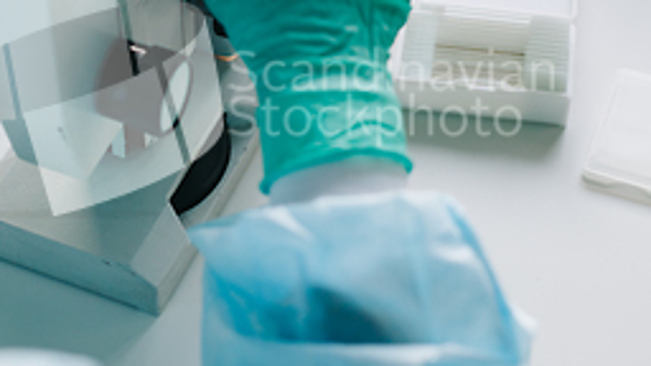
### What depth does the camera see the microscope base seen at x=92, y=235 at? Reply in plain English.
From the viewpoint of this photo, the microscope base seen at x=92, y=235 is 0.669 metres away.

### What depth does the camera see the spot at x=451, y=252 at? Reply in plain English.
From the viewpoint of this photo, the spot at x=451, y=252 is 0.543 metres away.

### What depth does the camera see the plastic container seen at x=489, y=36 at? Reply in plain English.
From the viewpoint of this photo, the plastic container seen at x=489, y=36 is 0.749 metres away.

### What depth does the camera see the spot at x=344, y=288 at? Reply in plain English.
From the viewpoint of this photo, the spot at x=344, y=288 is 0.541 metres away.

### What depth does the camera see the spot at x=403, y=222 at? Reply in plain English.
From the viewpoint of this photo, the spot at x=403, y=222 is 0.545 metres away.

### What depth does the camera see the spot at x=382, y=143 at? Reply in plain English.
From the viewpoint of this photo, the spot at x=382, y=143 is 0.604 metres away.

